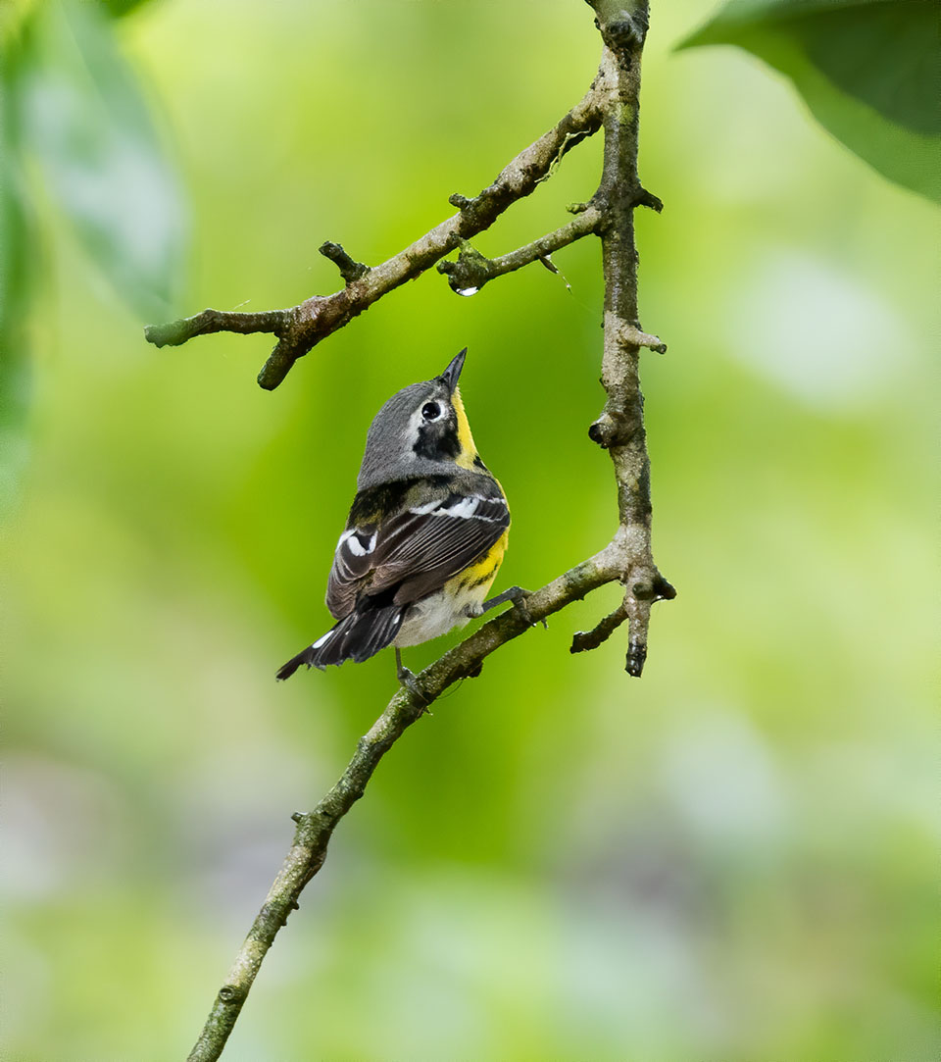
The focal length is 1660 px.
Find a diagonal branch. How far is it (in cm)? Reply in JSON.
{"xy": [396, 268], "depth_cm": 42.1}
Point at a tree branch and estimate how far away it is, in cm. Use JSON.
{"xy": [602, 431], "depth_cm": 39.3}
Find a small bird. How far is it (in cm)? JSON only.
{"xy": [415, 532], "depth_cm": 54.0}
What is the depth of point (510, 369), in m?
0.613
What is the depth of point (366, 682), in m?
0.601
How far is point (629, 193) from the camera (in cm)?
41.8
